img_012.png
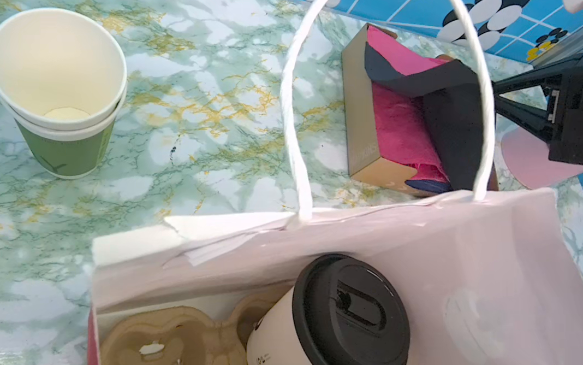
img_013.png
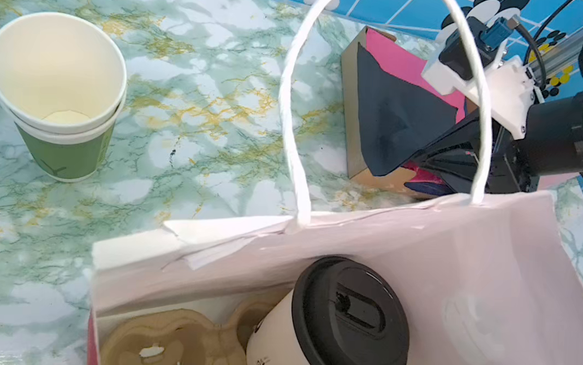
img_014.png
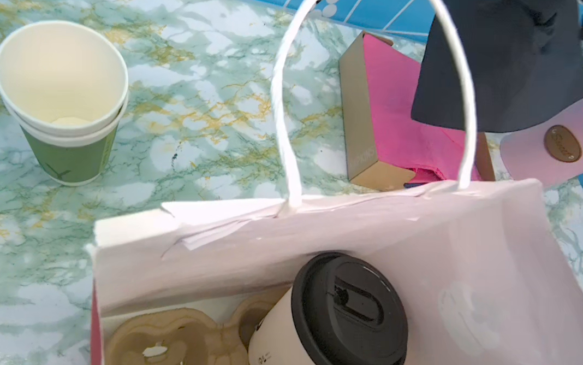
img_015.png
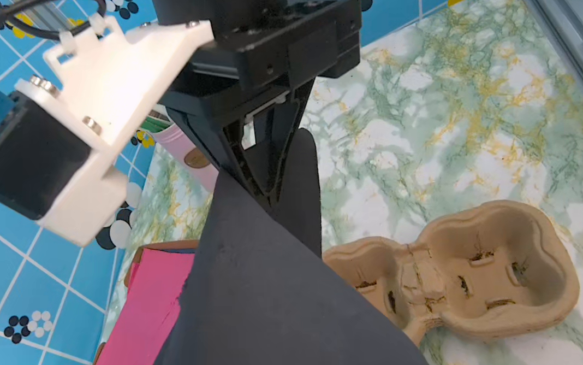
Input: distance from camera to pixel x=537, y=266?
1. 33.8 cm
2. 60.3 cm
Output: 1.
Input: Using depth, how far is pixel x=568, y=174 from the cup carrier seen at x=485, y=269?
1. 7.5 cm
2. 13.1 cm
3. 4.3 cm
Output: 2.
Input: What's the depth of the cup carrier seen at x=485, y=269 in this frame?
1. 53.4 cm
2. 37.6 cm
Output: 2.
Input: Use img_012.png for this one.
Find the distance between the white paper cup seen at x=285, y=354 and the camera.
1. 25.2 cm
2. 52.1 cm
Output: 1.
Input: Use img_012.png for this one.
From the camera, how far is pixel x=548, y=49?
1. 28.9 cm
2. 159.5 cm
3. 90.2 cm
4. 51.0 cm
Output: 3.
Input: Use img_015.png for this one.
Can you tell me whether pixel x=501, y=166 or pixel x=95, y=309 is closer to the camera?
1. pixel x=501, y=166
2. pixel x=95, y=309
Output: 1.
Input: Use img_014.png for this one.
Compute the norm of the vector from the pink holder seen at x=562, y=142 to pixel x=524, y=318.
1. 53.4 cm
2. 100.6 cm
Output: 1.
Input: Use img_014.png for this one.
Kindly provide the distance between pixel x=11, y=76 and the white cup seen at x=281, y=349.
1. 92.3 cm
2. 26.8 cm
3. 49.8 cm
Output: 2.
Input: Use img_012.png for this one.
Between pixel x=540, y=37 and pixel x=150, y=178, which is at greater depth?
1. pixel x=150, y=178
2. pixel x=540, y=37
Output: 2.
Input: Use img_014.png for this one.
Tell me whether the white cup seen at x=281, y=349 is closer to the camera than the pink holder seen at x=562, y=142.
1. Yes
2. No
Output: 1.
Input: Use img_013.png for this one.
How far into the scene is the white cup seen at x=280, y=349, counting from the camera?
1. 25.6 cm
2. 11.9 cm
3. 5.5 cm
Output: 1.
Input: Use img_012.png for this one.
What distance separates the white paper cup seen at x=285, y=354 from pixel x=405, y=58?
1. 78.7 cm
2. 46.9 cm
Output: 2.
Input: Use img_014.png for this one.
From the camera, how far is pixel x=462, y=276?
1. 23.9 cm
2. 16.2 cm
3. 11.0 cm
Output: 1.
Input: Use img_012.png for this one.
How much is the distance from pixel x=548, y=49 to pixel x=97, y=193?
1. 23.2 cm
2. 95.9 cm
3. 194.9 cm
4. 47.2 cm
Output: 2.
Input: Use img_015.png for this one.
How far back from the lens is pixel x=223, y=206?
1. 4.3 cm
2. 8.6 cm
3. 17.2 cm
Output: 3.
